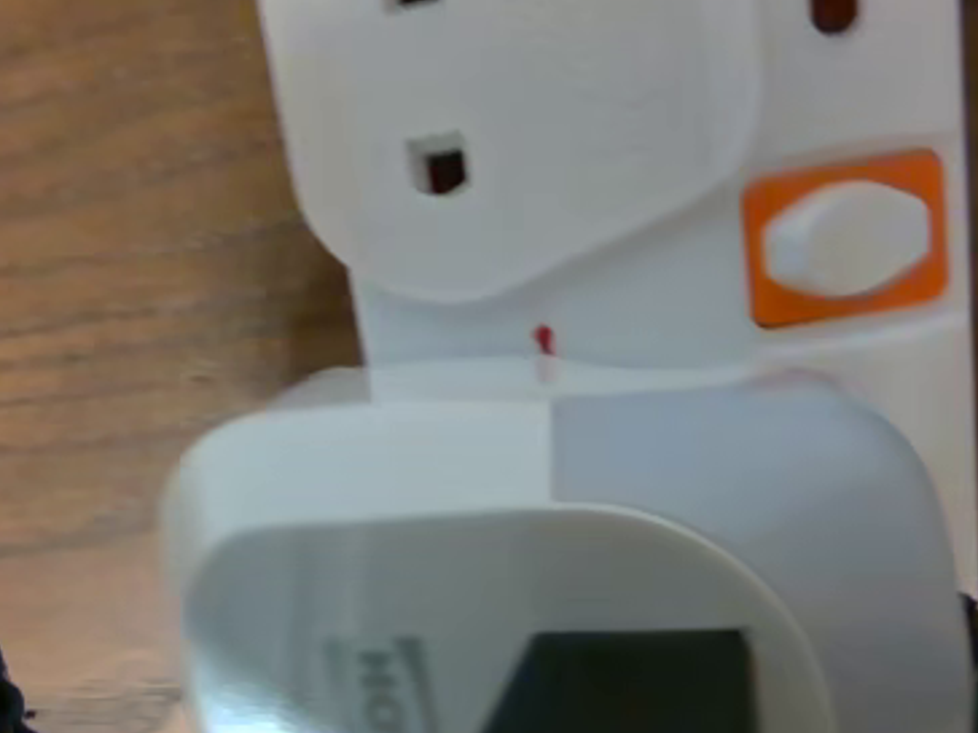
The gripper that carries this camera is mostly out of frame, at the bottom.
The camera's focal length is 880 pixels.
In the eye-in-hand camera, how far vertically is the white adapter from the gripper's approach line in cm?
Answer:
Up: 3.3 cm.
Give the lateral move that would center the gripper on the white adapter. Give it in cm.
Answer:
Right: 1.1 cm.
